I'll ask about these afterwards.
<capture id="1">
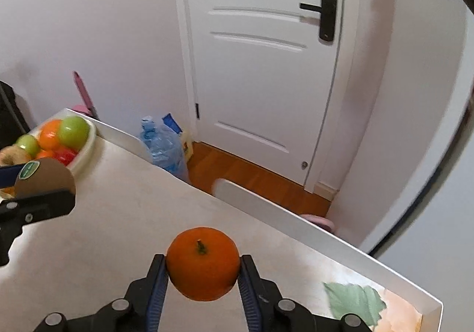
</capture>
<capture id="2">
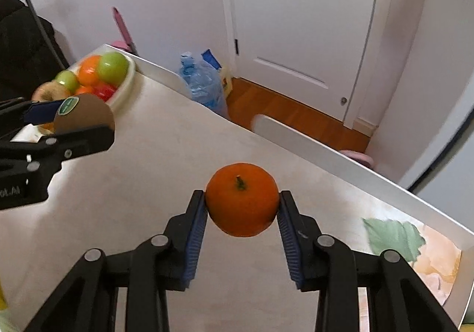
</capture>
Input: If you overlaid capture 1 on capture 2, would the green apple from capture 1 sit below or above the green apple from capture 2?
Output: below
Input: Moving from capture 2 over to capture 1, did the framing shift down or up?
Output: up
